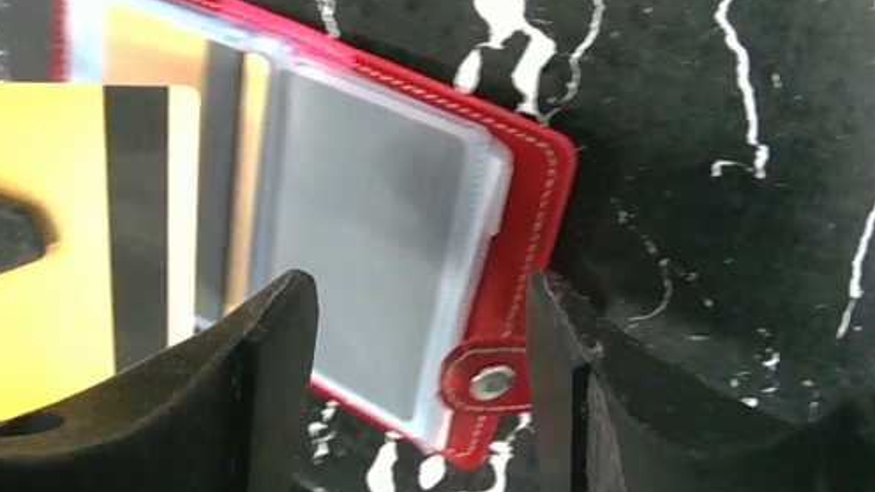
With the red cover at (494,344) and the gold credit card at (83,150) compared, the object at the greater distance from the fingertips is the gold credit card.
Since the gold credit card at (83,150) won't move, the card holder at (385,186) must go to the left in the image to meet it.
Toward the red cover at (494,344), the card holder at (385,186) must move in the image in this vertical direction: down.
